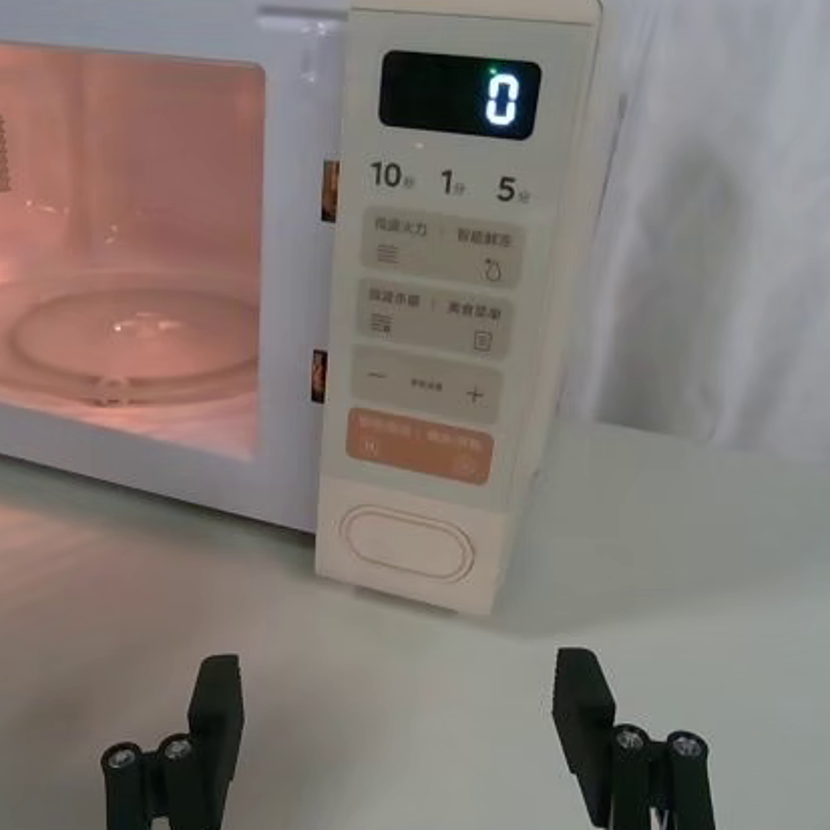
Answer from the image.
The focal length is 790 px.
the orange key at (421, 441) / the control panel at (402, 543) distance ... 0.050 m.
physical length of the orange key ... 0.058 m.
